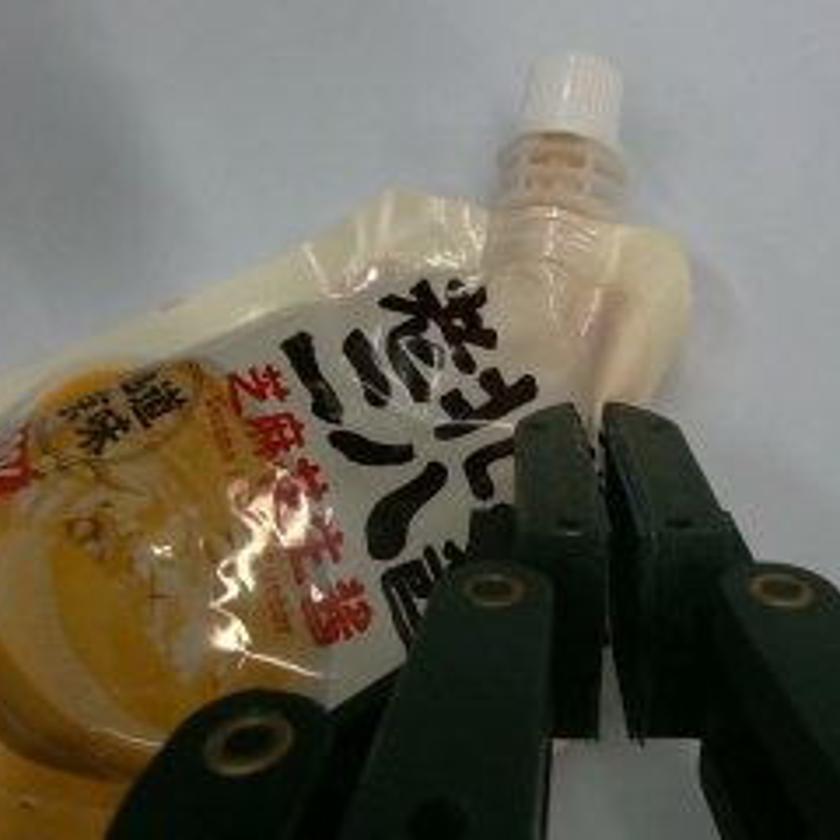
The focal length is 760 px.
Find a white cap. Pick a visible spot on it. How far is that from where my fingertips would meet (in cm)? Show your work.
Where the fingertips would meet: pixel (583, 463), depth ~ 11.2 cm
White cap: pixel (565, 89), depth ~ 12.7 cm
Forward = object depth - fingertip depth = 12.7 - 11.2 = 1.5 cm
Right of the fingertips ~ -0.2 cm
Down from the fingertips ~ -6.2 cm
Total distance = sqrt(forward**2 + right**2 + down**2) = sqrt(1.5**2 + (-0.2)**2 + (-6.2)**2) = 6.4 cm
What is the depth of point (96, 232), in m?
0.144
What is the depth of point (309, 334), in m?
0.129
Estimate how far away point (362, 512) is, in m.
0.107
